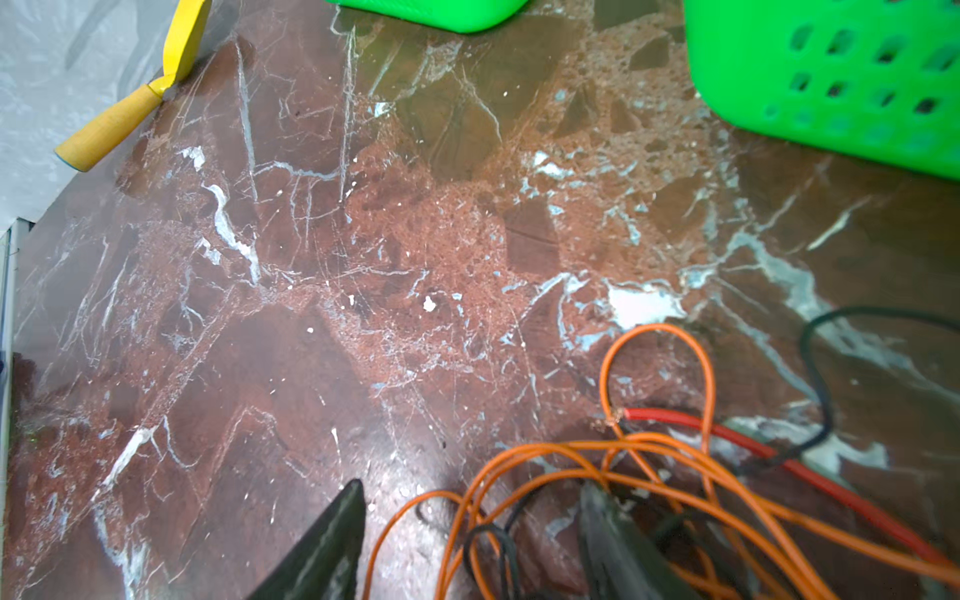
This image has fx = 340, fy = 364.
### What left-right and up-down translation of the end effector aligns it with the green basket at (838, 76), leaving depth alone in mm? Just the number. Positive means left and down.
-83, -96

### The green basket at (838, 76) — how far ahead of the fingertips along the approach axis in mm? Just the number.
25

